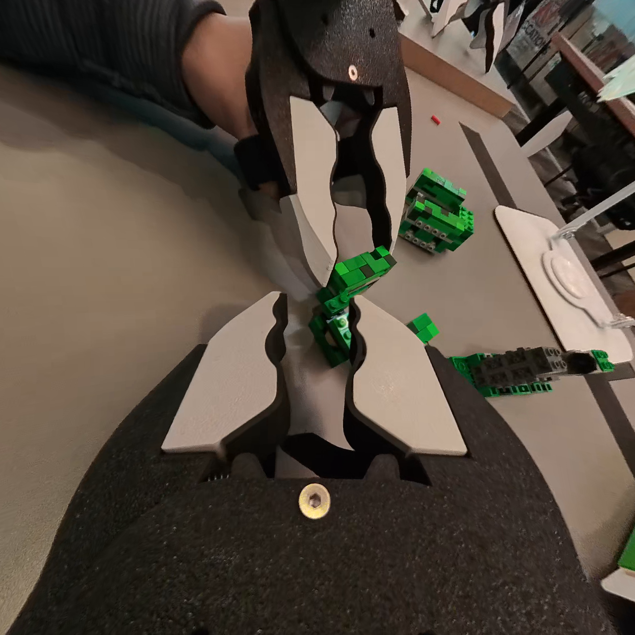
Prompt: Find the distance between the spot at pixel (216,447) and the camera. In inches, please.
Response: 2.4 inches

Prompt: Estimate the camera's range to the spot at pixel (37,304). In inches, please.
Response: 4.7 inches

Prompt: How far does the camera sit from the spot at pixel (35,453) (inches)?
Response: 4.0 inches

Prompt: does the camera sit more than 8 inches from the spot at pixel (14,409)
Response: No

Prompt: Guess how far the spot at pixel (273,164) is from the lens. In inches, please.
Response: 5.2 inches

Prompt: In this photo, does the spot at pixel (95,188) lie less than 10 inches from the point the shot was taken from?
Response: Yes

